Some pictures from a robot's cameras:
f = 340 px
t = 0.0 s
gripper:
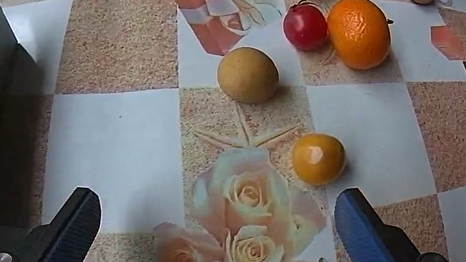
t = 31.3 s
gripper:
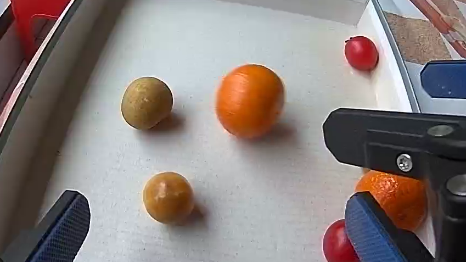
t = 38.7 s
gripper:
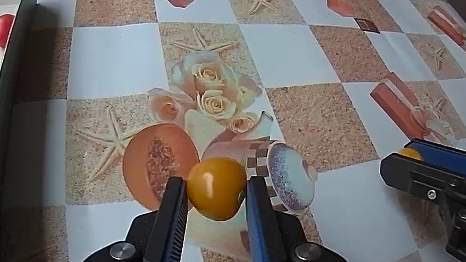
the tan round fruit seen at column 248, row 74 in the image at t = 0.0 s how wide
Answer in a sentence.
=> Edge to edge, the tan round fruit seen at column 248, row 74 in the image at t = 0.0 s spans 2.7 centimetres.
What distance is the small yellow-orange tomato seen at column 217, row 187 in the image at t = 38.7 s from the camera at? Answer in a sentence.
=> From where the picture was taken, the small yellow-orange tomato seen at column 217, row 187 in the image at t = 38.7 s is about 11.0 centimetres away.
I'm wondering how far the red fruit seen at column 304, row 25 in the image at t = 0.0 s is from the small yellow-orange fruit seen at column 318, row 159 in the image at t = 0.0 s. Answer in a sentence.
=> The vector from the small yellow-orange fruit seen at column 318, row 159 in the image at t = 0.0 s to the red fruit seen at column 304, row 25 in the image at t = 0.0 s has a length of 7.0 centimetres.
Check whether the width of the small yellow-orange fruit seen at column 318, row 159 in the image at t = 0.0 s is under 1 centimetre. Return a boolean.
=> false
